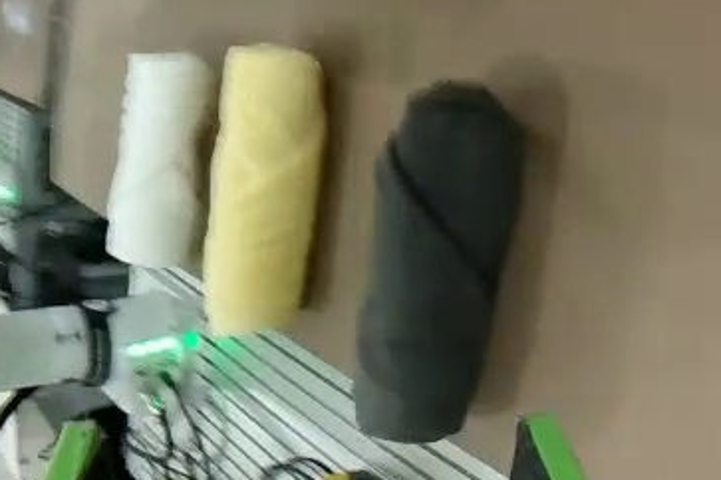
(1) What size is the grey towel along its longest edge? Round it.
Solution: 21 centimeters.
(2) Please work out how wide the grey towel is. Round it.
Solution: 8 centimeters.
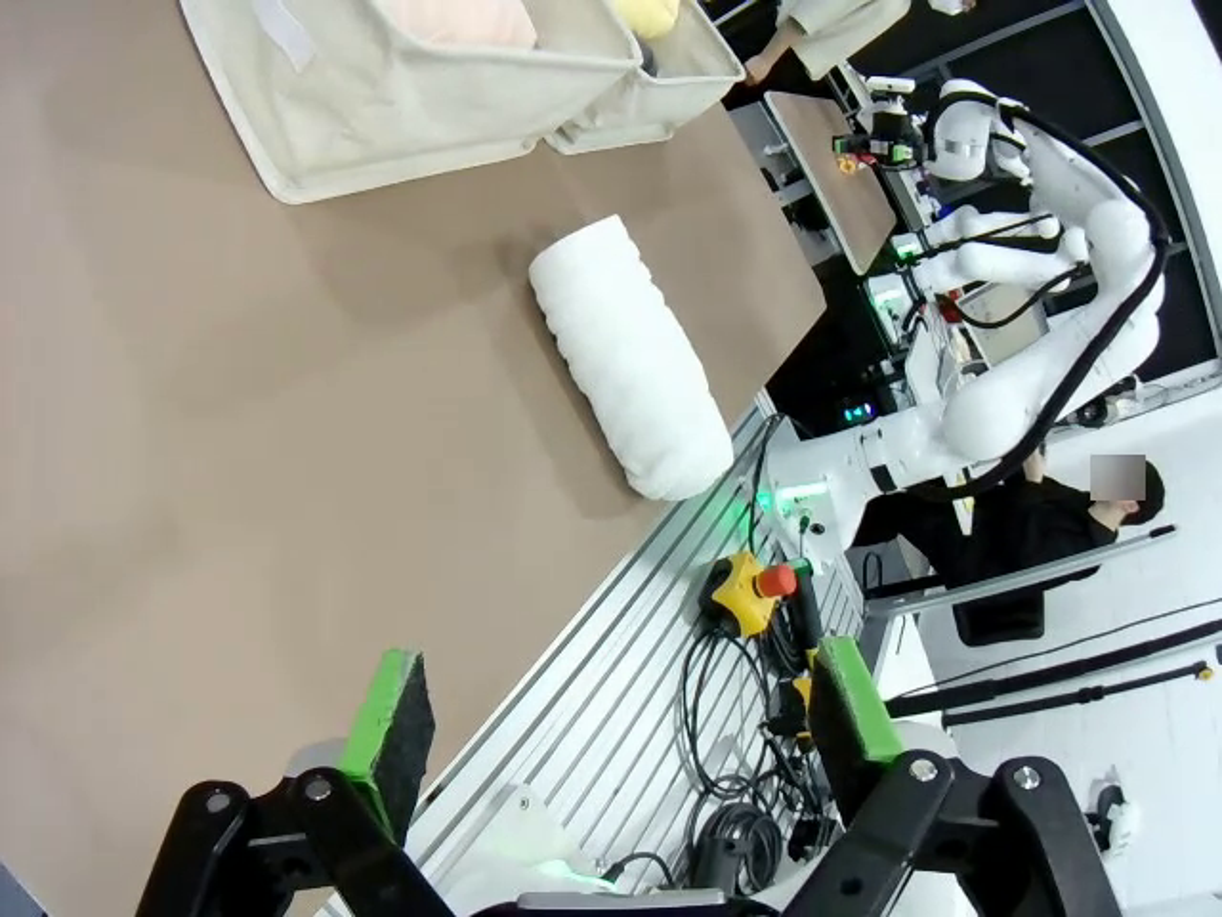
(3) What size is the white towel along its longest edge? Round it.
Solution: 21 centimeters.
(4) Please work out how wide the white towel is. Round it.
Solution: 9 centimeters.
